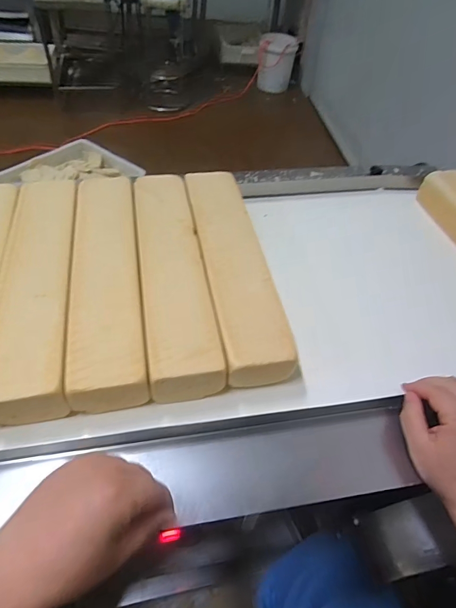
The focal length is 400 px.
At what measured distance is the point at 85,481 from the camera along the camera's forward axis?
0.829 ft

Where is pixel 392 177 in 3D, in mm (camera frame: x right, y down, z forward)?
(311, -240, 750)

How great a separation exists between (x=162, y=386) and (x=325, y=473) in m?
0.23

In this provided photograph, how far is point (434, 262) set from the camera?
0.65 meters

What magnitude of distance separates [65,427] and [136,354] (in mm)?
106

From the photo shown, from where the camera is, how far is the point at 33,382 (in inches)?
14.47

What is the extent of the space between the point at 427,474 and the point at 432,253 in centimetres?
40.9

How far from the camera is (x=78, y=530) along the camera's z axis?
0.24 m

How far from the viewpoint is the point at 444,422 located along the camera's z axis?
1.205 feet

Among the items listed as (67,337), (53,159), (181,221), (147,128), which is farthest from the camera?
(147,128)

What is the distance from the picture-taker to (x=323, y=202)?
71.0 centimetres

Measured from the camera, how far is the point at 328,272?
676 millimetres

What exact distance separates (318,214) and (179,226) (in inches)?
10.65

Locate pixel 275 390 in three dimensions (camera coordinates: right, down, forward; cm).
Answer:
(5.4, 9.9, 45.0)

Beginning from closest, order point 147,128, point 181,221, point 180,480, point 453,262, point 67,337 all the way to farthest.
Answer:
point 67,337 → point 180,480 → point 181,221 → point 453,262 → point 147,128

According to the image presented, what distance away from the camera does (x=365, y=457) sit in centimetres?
45.4

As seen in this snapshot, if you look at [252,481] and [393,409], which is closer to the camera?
[393,409]

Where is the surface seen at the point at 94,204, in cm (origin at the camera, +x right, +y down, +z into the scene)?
(-18.8, -14.0, 55.8)

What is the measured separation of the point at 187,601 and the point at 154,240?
3.168 ft

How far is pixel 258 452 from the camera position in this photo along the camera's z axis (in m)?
0.50

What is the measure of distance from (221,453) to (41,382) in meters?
0.24

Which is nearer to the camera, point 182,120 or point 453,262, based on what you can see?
point 453,262

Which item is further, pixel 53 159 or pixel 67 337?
pixel 53 159
